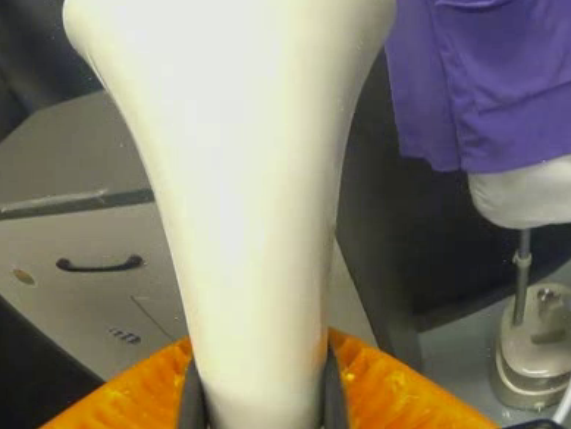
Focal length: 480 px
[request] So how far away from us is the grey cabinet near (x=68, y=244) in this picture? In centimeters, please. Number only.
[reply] 46.3
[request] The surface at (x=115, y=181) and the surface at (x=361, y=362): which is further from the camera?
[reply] surface at (x=115, y=181)
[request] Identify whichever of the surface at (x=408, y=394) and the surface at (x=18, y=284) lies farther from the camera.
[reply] surface at (x=18, y=284)
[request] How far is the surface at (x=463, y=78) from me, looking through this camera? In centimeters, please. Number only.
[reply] 46.3
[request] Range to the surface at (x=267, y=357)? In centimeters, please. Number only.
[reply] 11.5
